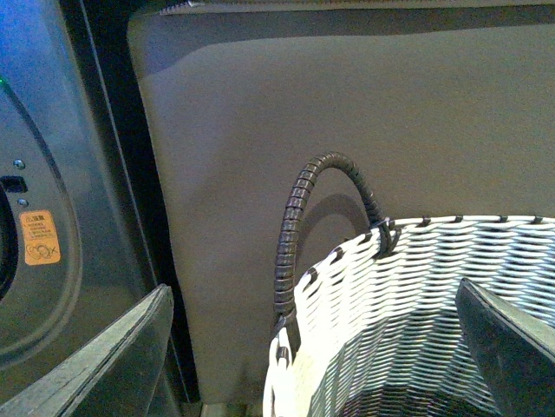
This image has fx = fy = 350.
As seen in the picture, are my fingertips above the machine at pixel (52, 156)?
No
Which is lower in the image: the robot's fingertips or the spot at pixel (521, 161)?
The robot's fingertips
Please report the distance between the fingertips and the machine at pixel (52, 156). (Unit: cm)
27.0 cm
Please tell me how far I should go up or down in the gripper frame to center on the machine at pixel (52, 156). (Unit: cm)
Down 3.0 cm
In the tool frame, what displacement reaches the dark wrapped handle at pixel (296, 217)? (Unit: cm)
Right 0.2 cm, then down 3.1 cm, then forward 9.3 cm
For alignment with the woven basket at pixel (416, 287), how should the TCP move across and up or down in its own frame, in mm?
Right 131 mm, then down 167 mm
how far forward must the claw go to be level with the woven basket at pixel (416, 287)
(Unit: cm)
18.6 cm
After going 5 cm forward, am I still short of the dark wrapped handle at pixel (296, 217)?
Yes
